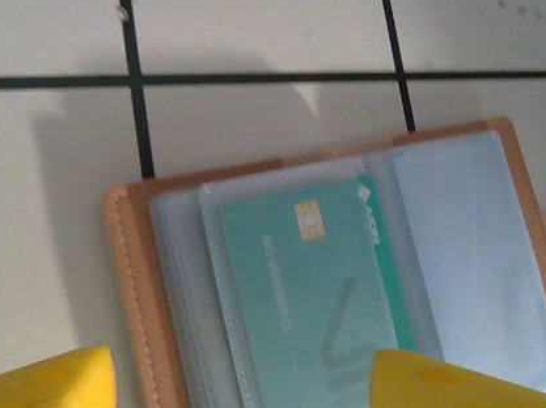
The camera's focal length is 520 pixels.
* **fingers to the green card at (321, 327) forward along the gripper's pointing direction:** 49 millimeters.
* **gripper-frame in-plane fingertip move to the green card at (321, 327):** Right 24 millimeters and down 32 millimeters.
